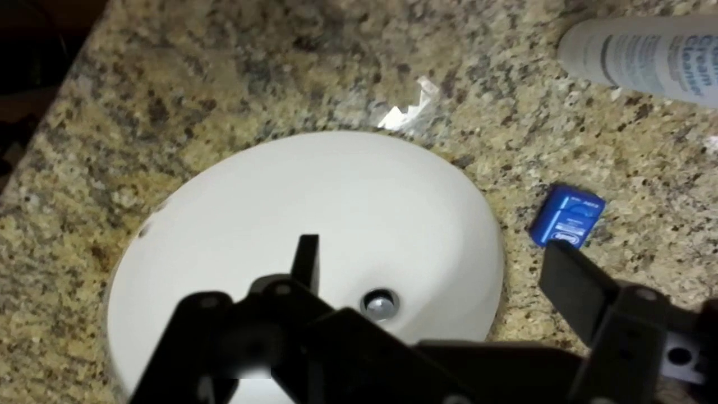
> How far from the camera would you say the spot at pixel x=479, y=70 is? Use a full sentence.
From where the picture was taken, the spot at pixel x=479, y=70 is about 29.7 cm away.
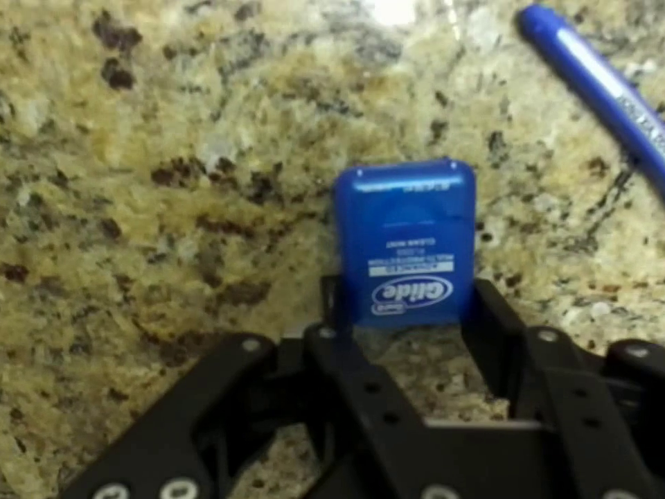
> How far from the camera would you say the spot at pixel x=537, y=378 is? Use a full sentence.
From where the picture was taken, the spot at pixel x=537, y=378 is about 10.9 cm away.
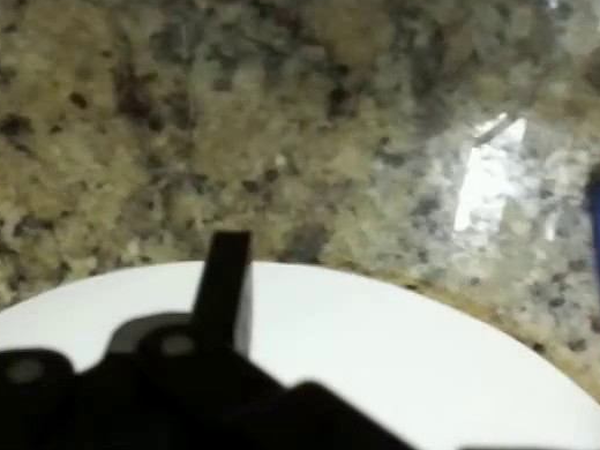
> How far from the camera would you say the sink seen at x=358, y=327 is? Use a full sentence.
From where the picture was taken, the sink seen at x=358, y=327 is about 24.4 cm away.
